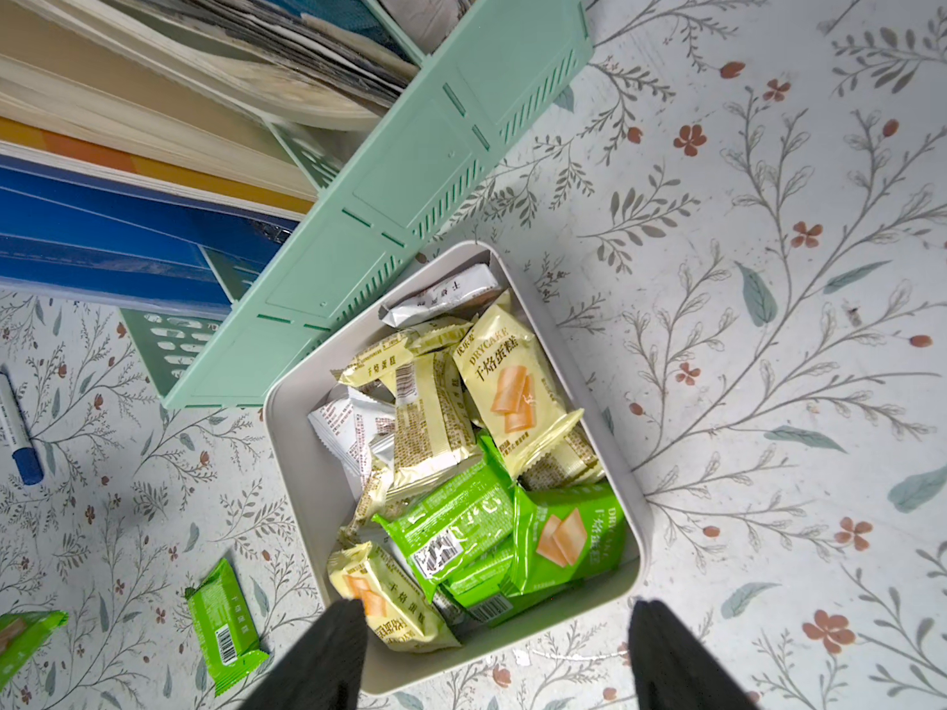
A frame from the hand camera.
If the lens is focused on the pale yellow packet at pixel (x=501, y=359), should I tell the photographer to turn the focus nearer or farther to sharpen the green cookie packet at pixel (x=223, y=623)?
Farther.

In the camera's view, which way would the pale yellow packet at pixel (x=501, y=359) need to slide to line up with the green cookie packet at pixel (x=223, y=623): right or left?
Left.

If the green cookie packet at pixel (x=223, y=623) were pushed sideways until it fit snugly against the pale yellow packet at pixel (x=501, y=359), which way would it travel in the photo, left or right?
Right.

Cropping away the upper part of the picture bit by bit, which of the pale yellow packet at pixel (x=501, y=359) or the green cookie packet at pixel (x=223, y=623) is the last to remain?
The green cookie packet.

